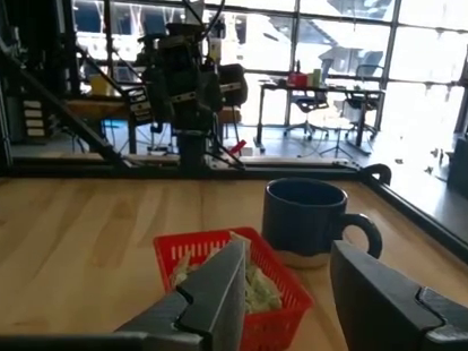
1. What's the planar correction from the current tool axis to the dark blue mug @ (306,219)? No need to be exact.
Go 4 cm to the right and 12 cm down.
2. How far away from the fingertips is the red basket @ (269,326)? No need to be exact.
I'd put it at 21 cm.
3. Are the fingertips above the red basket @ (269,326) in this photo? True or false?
True.
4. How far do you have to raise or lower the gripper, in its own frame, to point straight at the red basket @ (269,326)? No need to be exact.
The up/down move of the end effector in its own frame that lines it up with the red basket @ (269,326) is 15 cm down.
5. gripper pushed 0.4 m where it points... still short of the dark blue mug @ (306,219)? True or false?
False.
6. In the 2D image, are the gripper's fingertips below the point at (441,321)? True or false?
False.
